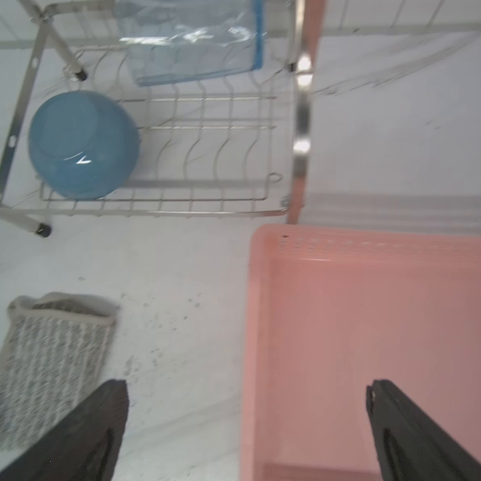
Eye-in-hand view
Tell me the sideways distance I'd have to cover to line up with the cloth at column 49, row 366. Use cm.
22.8 centimeters left
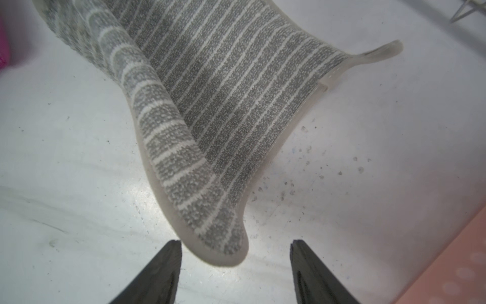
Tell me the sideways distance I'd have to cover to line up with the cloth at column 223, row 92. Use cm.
1.5 centimeters left
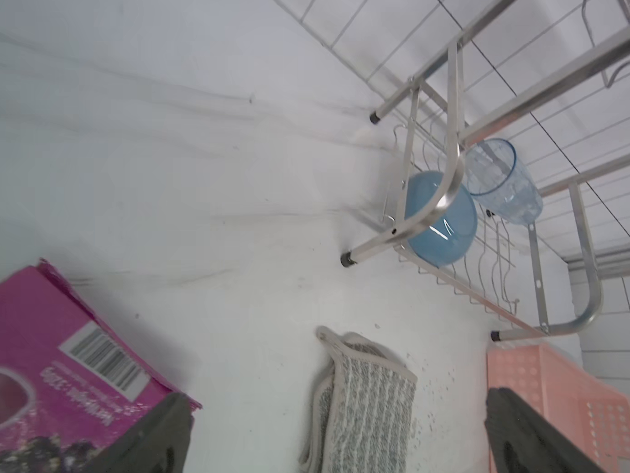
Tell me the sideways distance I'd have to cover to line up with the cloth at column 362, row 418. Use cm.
4.5 centimeters right
